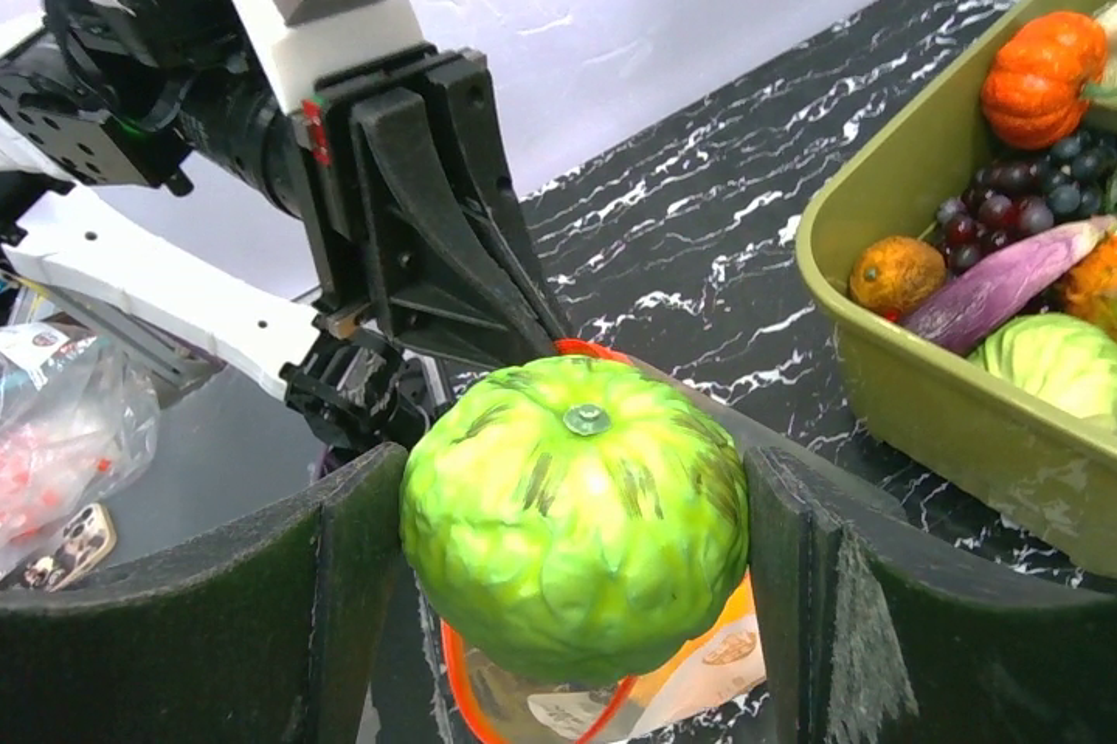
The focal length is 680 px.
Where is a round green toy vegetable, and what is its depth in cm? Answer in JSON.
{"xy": [579, 504], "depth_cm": 11.7}
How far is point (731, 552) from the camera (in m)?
0.128
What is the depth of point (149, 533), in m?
0.667
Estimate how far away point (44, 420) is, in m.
0.722
